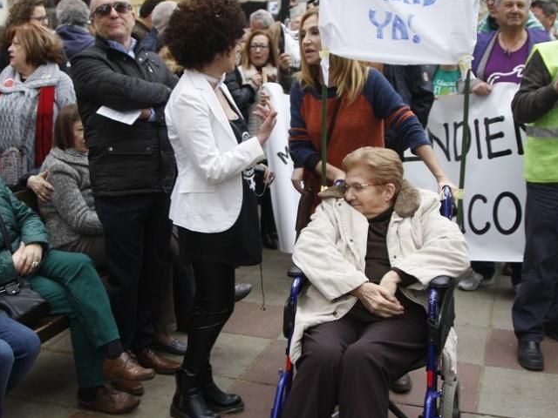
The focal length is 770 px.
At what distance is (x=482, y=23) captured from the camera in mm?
6455

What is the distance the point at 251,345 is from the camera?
4701mm

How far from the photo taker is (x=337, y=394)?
2.92 m

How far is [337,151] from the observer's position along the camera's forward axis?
4.03 metres

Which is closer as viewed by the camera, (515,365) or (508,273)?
(515,365)

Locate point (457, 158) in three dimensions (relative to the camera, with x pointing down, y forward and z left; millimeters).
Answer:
(-394, 6002, -1368)

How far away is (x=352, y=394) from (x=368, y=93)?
5.56 feet

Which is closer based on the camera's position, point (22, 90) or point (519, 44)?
point (22, 90)

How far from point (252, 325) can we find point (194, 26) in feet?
7.52

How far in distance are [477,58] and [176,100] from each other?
3.29 m

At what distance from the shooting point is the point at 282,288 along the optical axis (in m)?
5.87

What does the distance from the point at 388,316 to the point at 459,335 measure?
1.95m

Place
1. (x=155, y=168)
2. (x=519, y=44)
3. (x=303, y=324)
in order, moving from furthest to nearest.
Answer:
(x=519, y=44), (x=155, y=168), (x=303, y=324)

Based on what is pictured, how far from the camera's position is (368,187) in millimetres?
3311

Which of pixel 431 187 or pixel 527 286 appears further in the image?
pixel 431 187

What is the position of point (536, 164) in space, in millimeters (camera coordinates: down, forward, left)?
(-263, 4569, -1495)

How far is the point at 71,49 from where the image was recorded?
570 centimetres

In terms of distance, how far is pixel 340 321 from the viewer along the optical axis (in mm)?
3192

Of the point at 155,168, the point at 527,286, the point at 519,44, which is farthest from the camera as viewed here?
the point at 519,44

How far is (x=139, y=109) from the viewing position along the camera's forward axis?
3.78 m

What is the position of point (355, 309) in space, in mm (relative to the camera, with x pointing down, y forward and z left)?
(419, 3231, -316)

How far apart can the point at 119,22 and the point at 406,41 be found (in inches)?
56.3

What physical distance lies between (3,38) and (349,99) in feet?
9.32
